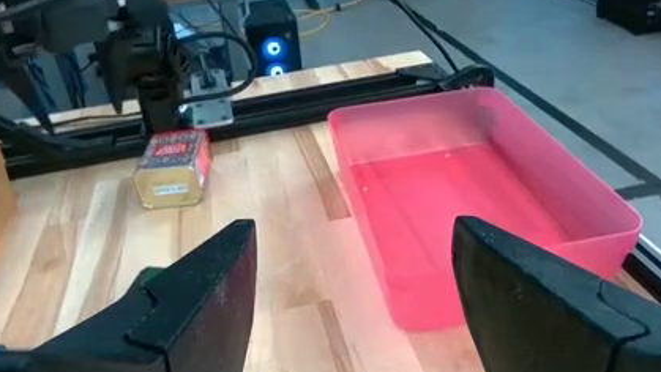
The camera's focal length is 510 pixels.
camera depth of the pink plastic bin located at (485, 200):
53cm
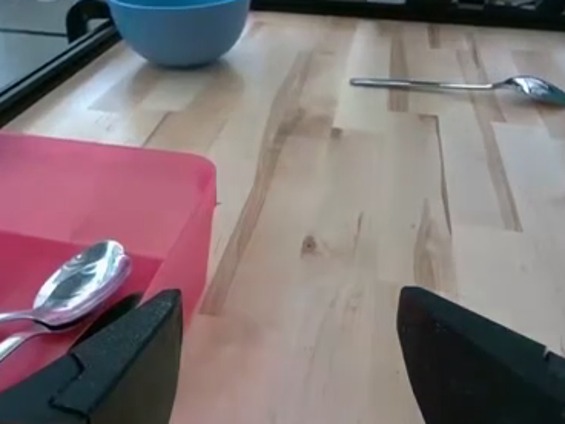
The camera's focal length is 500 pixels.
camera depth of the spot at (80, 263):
25cm
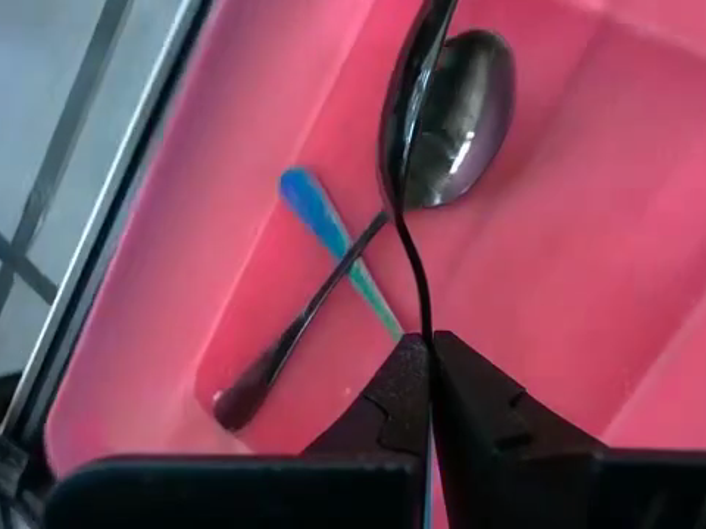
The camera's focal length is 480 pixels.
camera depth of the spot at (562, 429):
6cm
